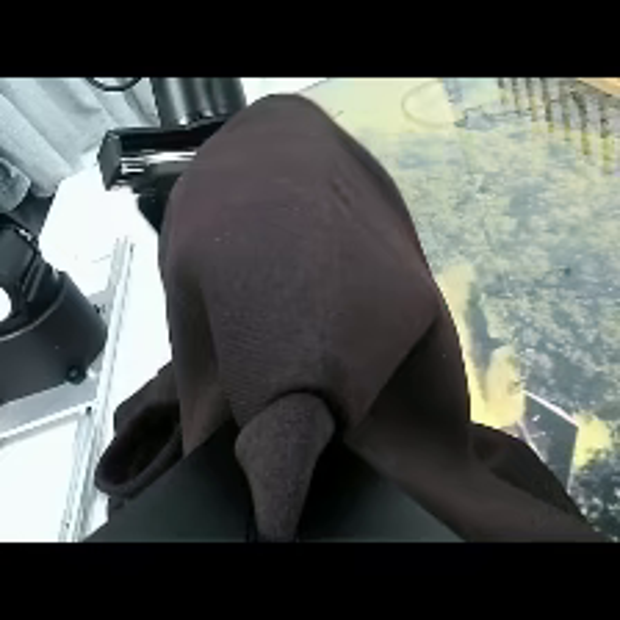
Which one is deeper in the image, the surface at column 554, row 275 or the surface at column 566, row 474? the surface at column 554, row 275
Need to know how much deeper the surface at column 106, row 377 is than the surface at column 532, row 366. 0.18 m
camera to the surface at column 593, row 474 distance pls 0.37 m
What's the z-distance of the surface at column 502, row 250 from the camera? 0.56 m
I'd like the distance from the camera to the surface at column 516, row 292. 0.51 m
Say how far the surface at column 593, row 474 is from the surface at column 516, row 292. 0.18 m
